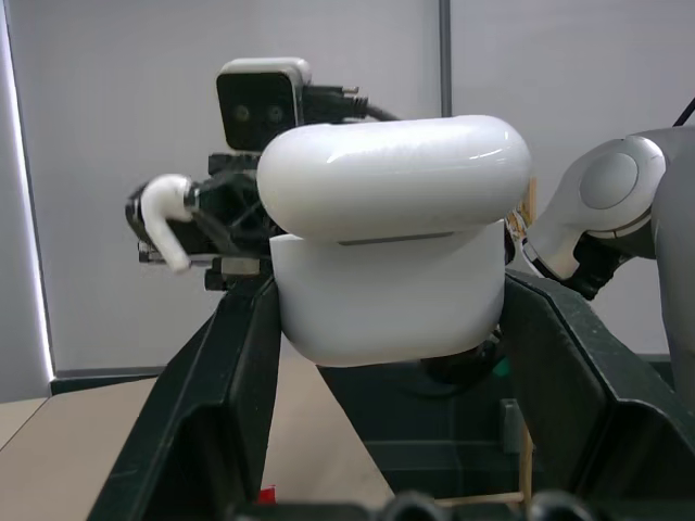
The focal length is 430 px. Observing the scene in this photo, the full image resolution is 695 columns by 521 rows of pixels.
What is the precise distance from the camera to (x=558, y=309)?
0.074 metres

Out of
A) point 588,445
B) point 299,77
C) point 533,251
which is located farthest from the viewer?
point 533,251

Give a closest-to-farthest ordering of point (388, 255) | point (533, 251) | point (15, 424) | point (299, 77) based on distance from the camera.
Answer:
point (388, 255), point (299, 77), point (533, 251), point (15, 424)

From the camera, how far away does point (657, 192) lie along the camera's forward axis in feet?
0.854

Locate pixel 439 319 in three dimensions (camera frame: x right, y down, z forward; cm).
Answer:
(1.9, 1.2, 9.0)

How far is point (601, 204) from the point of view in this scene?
286 mm

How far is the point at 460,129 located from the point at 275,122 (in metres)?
0.155

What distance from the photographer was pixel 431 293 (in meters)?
0.090

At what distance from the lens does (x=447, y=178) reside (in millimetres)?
73

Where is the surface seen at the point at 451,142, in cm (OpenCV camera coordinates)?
(1.8, -2.1, 7.3)

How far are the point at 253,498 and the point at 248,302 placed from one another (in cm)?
3.4

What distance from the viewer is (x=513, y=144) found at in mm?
74

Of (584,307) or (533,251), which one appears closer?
(584,307)

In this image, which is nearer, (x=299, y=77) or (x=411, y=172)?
(x=411, y=172)

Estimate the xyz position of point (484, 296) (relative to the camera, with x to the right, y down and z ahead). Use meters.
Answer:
(0.029, 0.007, 0.090)

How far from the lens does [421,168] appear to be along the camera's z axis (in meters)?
0.072

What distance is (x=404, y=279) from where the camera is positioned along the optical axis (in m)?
0.090

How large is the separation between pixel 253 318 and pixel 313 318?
0.016m

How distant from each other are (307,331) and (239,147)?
15.4cm

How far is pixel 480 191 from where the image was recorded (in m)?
0.074

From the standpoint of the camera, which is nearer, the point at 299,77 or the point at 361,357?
the point at 361,357

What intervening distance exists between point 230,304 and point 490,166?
54 millimetres
